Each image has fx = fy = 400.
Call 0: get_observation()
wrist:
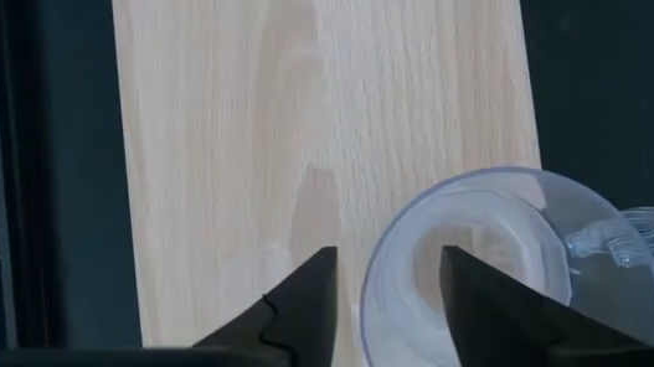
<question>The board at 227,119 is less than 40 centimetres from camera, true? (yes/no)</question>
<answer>Yes</answer>
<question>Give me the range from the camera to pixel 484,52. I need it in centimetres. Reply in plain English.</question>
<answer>Along the camera's viewing axis, pixel 484,52 is 18.4 centimetres out.</answer>
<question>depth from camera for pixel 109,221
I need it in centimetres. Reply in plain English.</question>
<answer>The camera depth at pixel 109,221 is 25.0 centimetres.</answer>
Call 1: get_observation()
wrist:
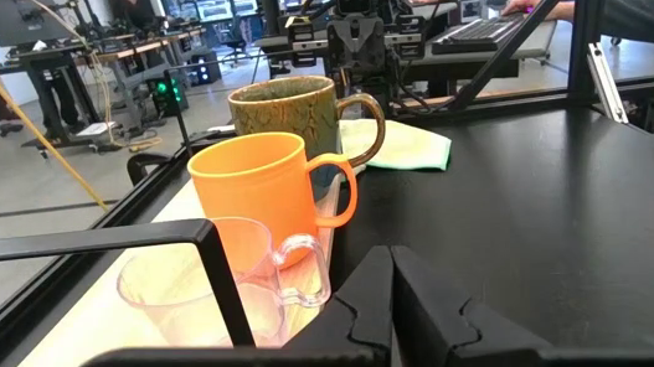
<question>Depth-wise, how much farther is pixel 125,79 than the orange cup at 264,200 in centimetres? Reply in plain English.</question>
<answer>The front-to-back separation from the orange cup at 264,200 back to pixel 125,79 is 362.7 centimetres.</answer>
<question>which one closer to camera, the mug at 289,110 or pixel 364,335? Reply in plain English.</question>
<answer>When the mug at 289,110 and pixel 364,335 are compared by distance to the camera, the closer is pixel 364,335.</answer>
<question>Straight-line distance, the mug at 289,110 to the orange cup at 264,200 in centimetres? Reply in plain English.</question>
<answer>The segment joining the mug at 289,110 and the orange cup at 264,200 has a length of 10.8 centimetres.</answer>
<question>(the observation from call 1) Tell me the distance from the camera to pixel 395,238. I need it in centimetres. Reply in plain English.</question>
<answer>The z-distance from the camera to pixel 395,238 is 39.9 centimetres.</answer>
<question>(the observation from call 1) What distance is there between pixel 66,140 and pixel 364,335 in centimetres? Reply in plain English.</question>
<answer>The direct distance between pixel 66,140 and pixel 364,335 works out to 464.5 centimetres.</answer>
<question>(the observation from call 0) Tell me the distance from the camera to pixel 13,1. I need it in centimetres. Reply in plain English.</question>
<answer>The camera depth at pixel 13,1 is 27.0 centimetres.</answer>
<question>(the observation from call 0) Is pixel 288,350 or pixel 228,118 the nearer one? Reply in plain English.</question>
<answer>The nearer to the camera, of pixel 288,350 and pixel 228,118, is pixel 288,350.</answer>
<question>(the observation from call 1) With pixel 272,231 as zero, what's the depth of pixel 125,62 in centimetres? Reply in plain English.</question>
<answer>The additional distance from the camera to pixel 125,62, beyond pixel 272,231, is 388.7 centimetres.</answer>
